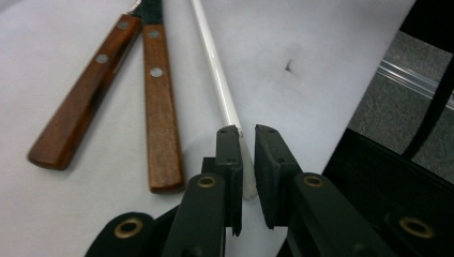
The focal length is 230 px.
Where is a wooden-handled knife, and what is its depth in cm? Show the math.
Pixel: (166, 179)
Endpoints: (145, 97), (172, 95)
Apparent span = √((172 - 145)² + (97 - 95)²) = 27 px
Physical span ≈ 1.3 cm
Distance from the camera = focal length × physical span / apparent span = 230 × 1.3 / 27 = 11.1 cm
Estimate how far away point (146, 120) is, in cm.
11.3
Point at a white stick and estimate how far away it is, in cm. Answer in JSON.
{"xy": [223, 92], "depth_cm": 12.8}
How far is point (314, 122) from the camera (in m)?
0.127
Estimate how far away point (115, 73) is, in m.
0.131
